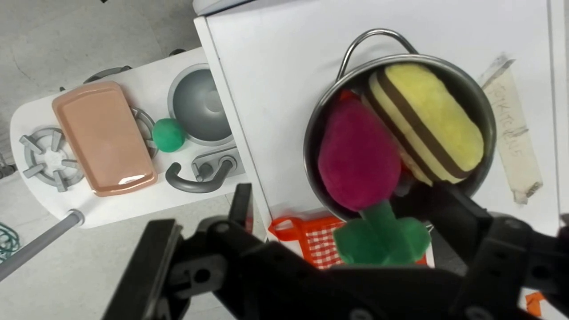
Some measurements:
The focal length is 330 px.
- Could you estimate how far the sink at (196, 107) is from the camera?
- 68.0 cm
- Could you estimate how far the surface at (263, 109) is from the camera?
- 26.5 cm
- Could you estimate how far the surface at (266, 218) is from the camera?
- 29.2 cm
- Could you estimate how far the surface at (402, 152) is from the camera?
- 21.0 cm
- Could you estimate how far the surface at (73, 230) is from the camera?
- 130.7 cm
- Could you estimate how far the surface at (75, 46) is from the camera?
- 108.0 cm
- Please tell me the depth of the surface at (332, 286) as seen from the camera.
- 7.7 cm
